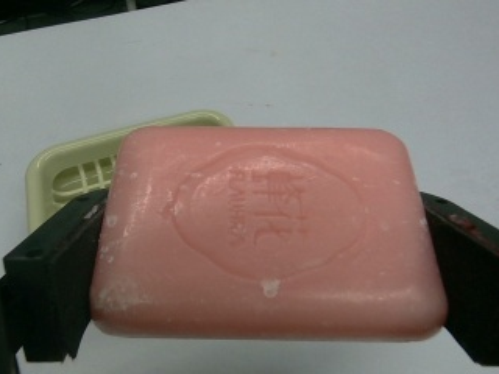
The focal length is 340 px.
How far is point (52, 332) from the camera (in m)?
0.07
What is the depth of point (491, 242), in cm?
6.7
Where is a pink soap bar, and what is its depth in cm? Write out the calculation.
Position in the image: (265, 245)
Edge pixels: (104, 231), (428, 235)
Apparent size = √((428 − 104)² + (235 − 231)²) = 324 px
Physical size ≈ 7.2 cm
Depth = focal length × physical size / apparent size = 340 × 7.2 / 324 = 7.6 cm
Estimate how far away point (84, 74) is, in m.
0.28
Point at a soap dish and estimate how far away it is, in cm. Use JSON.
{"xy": [70, 169], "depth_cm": 20.0}
